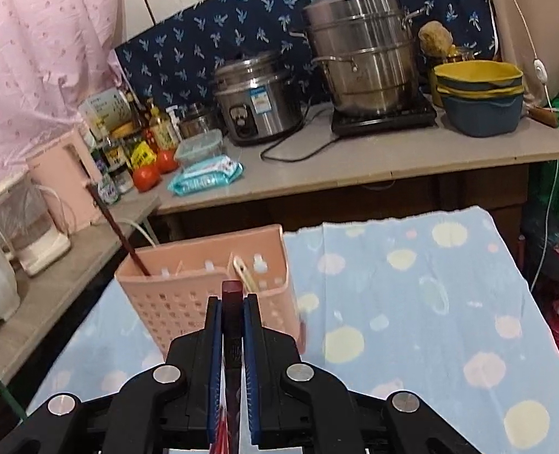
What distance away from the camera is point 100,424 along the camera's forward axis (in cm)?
5.7

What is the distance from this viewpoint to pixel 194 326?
35.8 cm

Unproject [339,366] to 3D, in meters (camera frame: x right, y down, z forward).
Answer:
(0.070, 0.154, 0.351)

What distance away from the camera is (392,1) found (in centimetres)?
66.5

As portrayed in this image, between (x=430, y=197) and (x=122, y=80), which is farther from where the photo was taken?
(x=122, y=80)

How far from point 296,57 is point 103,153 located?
30.33 inches

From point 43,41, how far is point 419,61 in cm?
126.2

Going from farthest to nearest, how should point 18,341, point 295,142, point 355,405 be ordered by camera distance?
point 295,142, point 18,341, point 355,405

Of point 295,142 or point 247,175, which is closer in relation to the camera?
point 247,175

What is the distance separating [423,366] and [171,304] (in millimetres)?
280

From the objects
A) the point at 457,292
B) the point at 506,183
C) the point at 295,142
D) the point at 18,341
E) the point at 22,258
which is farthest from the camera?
the point at 295,142

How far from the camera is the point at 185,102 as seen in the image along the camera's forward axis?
1.319 m

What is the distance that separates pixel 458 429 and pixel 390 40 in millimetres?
788

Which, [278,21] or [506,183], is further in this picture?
[278,21]

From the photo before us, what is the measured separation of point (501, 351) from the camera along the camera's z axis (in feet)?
0.980

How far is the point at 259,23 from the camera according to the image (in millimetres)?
1043

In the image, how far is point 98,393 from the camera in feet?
1.224

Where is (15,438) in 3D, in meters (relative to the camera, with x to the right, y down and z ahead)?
(-0.049, 0.042, 0.041)

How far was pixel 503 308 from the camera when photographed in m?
0.342

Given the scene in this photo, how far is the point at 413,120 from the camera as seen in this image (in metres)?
0.786

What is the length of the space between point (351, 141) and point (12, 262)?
0.938 metres

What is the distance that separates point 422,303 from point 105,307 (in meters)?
0.510

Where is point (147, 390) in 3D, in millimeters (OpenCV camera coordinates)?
(-28, 36, 64)
